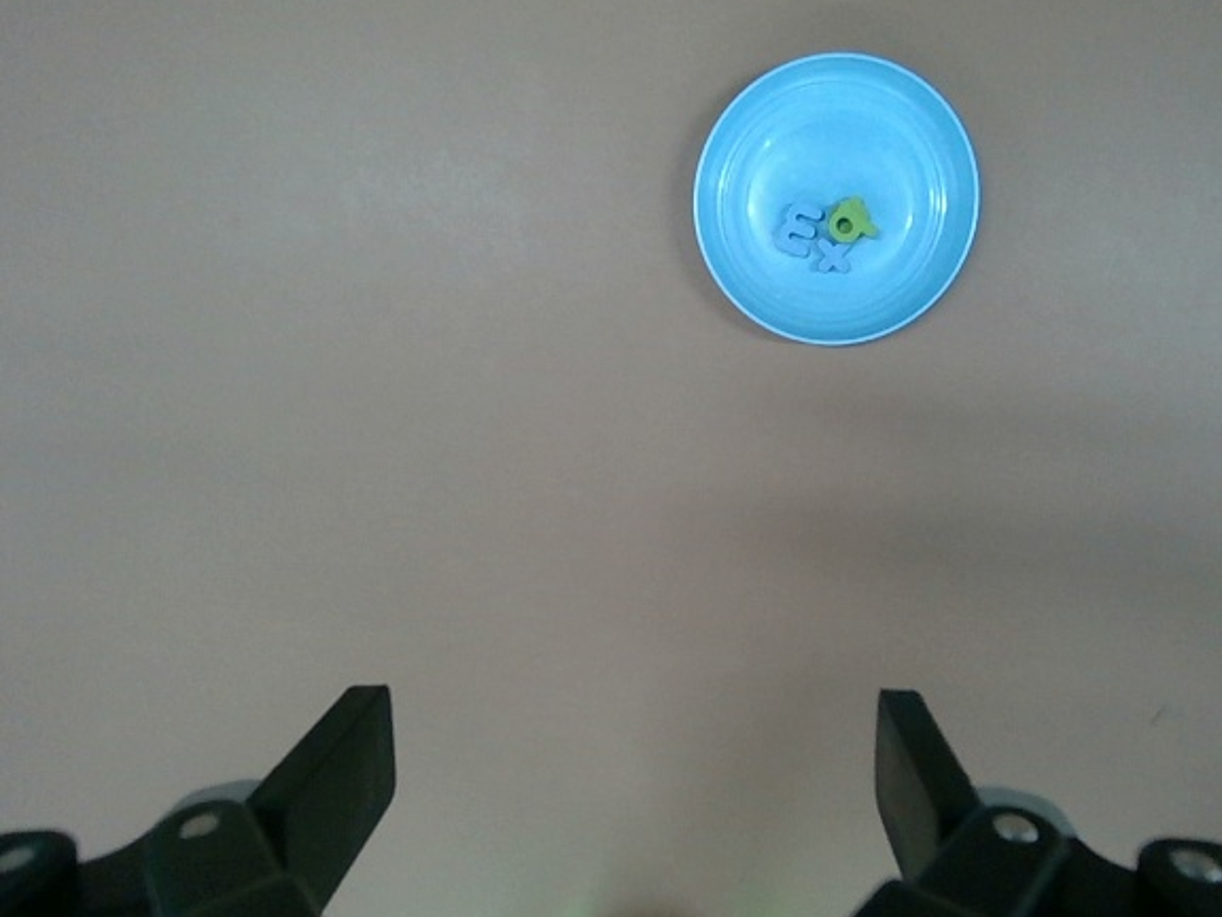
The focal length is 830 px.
is the blue plate over 16 inches wide
Write 1 for yes and 0 for no.
0
What's the camera's distance to the blue plate? Answer in inches. Digits only.
23.3
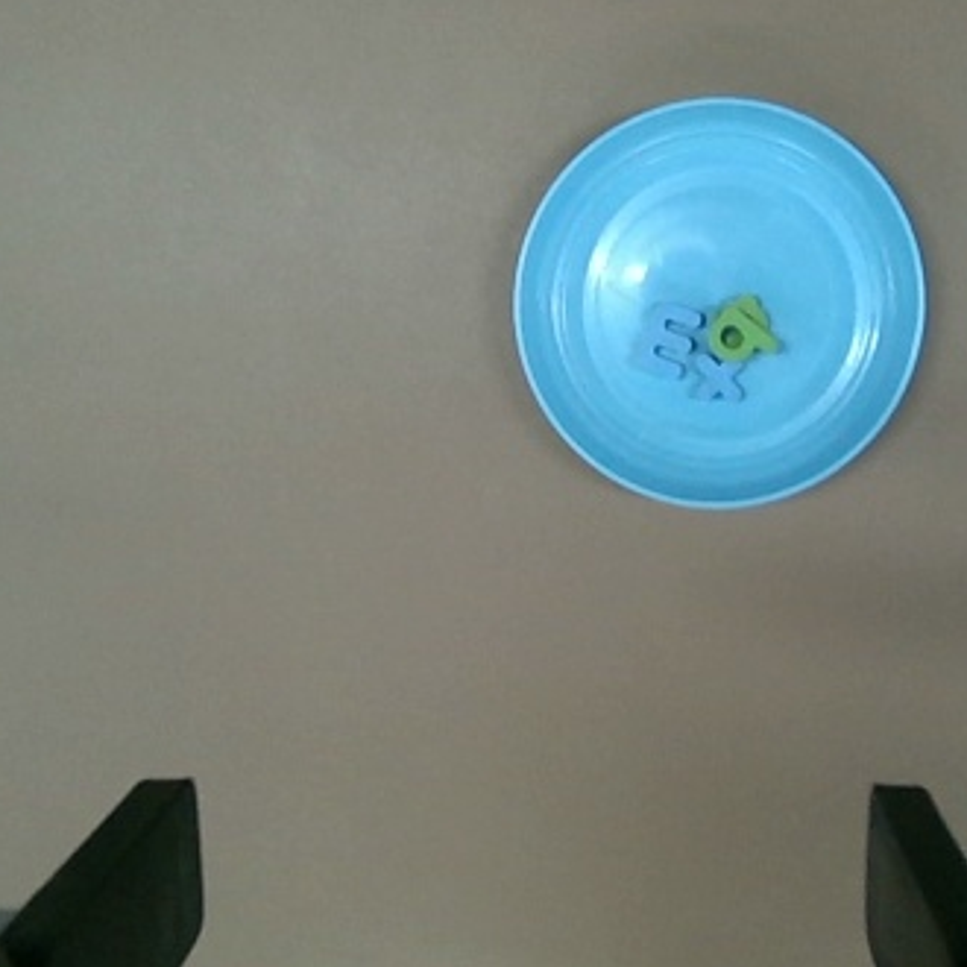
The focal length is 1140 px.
What's the camera's distance to the blue plate? Answer in inches. Digits only.
22.5
